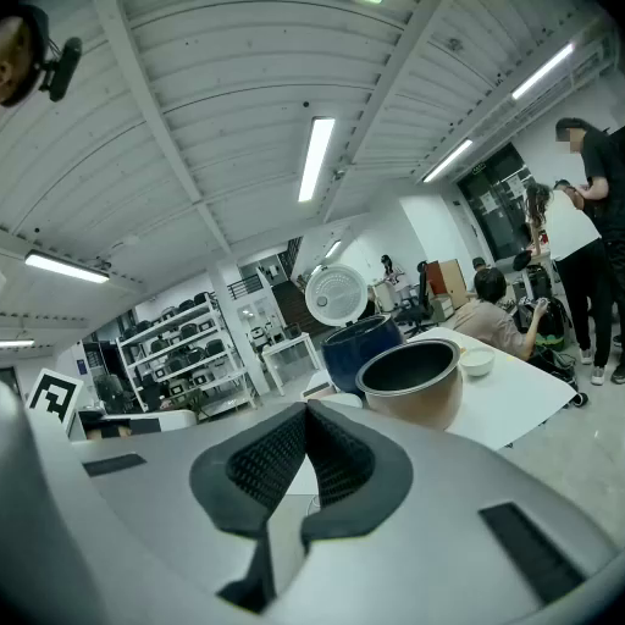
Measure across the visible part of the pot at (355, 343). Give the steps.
True size ~ 25.5 cm
Edges: (330, 373), (402, 337)
Size in pixels = sqrt((402 - 330)**2 + (373 - 337)**2) = 80 px
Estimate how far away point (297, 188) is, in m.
2.546
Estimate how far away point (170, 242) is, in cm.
234.4
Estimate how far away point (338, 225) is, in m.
4.131
